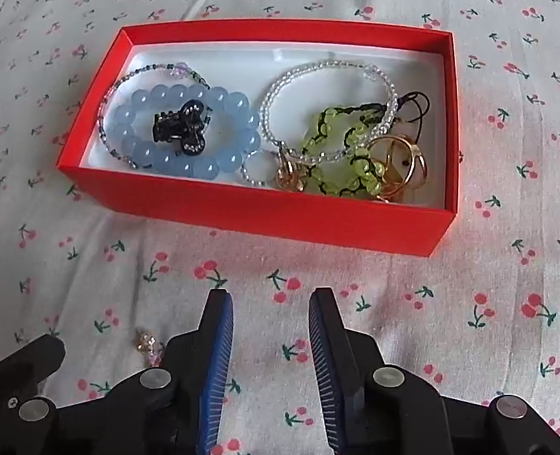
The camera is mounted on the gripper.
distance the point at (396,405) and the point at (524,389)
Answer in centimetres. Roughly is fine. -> 12cm
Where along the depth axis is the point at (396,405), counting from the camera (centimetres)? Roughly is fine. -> 7cm
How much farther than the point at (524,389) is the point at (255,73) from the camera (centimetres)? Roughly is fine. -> 5cm
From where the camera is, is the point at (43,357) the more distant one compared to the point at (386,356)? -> no
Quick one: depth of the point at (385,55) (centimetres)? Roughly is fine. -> 18cm
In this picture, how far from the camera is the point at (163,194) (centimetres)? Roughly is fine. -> 17cm
